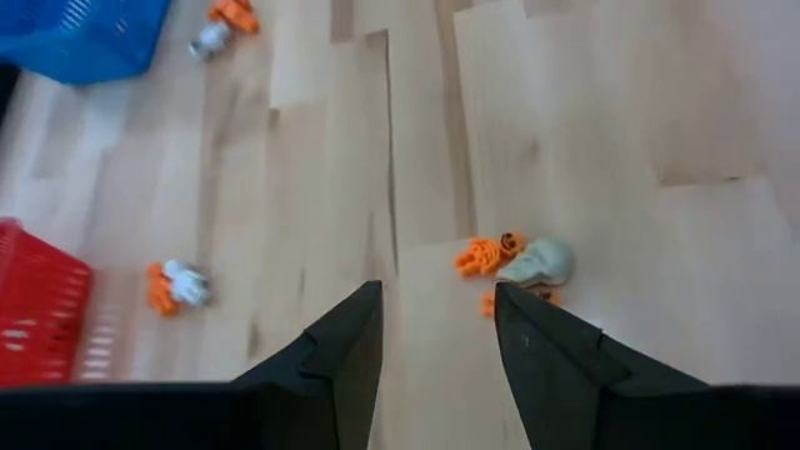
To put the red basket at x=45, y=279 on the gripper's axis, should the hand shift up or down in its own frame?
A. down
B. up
A.
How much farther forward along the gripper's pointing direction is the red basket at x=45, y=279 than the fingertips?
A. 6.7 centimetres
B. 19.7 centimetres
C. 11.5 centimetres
C.
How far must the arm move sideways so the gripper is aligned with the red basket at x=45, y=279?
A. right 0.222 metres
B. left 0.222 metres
B.
